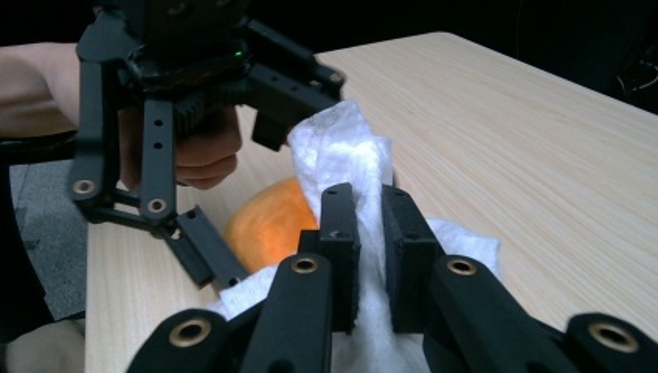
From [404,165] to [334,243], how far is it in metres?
0.269

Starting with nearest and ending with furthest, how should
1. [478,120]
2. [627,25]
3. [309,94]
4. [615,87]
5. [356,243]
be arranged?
[356,243]
[309,94]
[478,120]
[627,25]
[615,87]

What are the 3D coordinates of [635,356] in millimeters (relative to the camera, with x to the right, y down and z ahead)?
(44, 24, 48)

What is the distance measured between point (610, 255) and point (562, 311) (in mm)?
72

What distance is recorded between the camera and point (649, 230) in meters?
0.264

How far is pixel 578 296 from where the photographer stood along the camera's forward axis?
0.221m

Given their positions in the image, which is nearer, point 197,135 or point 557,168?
point 197,135

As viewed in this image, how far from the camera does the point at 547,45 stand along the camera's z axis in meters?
1.395

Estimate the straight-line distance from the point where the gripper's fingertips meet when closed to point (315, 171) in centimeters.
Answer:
1.9

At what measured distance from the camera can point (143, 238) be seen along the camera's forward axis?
0.850 ft

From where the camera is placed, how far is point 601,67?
1.345 m

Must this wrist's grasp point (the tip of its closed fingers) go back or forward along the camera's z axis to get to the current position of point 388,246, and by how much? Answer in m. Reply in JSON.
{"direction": "back", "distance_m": 0.027}

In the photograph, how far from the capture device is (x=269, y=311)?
0.181 feet

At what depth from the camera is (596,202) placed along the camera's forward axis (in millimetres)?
288

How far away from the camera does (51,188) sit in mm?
1294

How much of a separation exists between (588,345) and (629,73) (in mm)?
1809

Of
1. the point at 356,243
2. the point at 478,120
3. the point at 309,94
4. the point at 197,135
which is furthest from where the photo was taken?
the point at 478,120

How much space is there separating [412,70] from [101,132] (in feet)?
1.513

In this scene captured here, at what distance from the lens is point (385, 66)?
0.518m

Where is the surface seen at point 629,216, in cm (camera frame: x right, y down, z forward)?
(24.7, 2.5, 27.5)

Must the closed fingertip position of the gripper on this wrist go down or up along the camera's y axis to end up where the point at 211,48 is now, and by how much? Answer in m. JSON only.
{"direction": "up", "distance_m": 0.068}

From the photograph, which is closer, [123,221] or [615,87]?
[123,221]

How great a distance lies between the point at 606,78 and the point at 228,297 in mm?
1780

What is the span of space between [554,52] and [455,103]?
4.326ft

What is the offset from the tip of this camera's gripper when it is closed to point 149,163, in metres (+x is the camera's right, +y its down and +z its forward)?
(-0.075, -0.015, 0.011)

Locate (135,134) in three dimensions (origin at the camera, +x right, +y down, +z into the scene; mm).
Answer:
(-90, -24, 156)
